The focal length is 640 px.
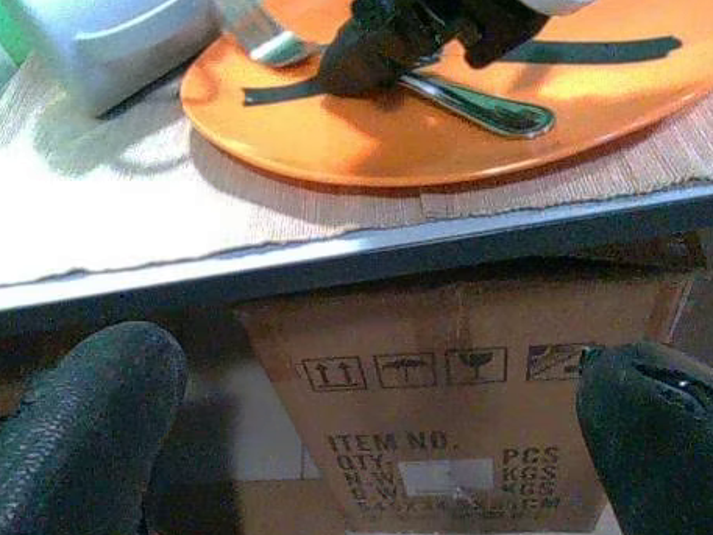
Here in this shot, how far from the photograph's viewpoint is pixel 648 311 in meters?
0.458

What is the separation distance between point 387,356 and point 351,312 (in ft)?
0.208

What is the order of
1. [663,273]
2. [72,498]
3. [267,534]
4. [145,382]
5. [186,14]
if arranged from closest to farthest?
[72,498] < [145,382] < [186,14] < [663,273] < [267,534]

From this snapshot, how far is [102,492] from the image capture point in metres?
0.067

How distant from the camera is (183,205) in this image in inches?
11.00

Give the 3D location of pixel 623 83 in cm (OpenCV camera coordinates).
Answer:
(10.7, -7.4, 26.5)

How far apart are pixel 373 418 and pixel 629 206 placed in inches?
15.85

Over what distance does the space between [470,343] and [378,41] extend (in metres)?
0.287

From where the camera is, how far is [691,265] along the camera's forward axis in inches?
17.22

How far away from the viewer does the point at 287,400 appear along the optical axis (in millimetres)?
565

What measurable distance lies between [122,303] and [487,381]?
0.348 meters

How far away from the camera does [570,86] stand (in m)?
0.274

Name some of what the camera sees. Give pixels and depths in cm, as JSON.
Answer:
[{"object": "carton", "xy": [461, 400], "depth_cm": 55.2}, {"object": "black strip", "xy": [603, 49], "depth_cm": 28.3}, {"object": "fork", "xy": [476, 103], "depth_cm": 27.5}]

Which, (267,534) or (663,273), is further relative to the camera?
(267,534)

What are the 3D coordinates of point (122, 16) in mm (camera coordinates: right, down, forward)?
(-109, -117, 298)

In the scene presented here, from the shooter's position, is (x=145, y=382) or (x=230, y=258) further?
(x=230, y=258)

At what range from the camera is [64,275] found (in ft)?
0.874

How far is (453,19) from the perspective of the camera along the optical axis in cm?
22.1
